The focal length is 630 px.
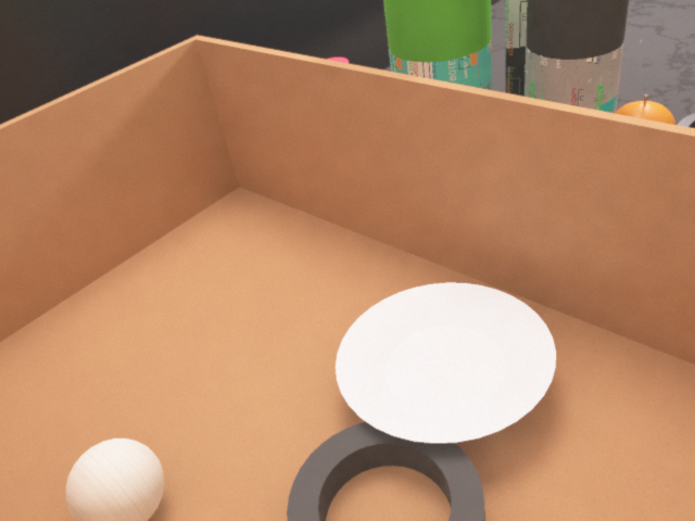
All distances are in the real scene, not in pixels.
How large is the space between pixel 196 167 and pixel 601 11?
1.323 ft

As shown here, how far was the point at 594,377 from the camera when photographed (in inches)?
17.14

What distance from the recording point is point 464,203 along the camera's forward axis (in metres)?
0.492

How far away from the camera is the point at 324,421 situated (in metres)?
0.440

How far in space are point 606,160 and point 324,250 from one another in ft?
0.916

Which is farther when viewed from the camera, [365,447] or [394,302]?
[394,302]

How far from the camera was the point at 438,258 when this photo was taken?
0.550 meters

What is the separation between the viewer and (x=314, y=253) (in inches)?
23.37

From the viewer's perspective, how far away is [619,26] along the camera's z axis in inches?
19.04

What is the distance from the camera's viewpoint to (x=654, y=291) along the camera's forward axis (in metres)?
0.420

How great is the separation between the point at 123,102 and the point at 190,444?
1.035 feet

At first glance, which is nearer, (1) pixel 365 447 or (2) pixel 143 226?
(1) pixel 365 447

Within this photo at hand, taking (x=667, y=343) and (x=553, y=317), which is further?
(x=553, y=317)

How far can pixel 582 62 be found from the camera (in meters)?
0.491

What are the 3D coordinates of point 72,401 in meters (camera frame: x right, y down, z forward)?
(-0.213, 0.109, 0.491)

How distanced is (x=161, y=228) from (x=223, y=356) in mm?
203

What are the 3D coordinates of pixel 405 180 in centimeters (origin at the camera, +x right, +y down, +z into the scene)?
(4.8, -6.6, 52.2)
